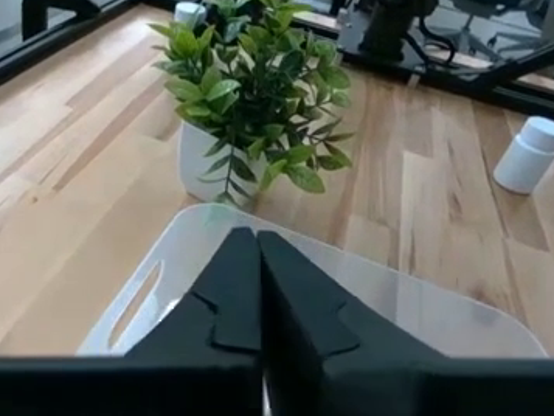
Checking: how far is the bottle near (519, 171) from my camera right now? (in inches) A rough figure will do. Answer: 19 inches
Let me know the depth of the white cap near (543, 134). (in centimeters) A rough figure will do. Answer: 47 centimeters
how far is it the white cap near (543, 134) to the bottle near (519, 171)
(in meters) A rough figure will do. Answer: 0.04 meters
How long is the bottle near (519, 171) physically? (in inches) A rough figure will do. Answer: 3 inches
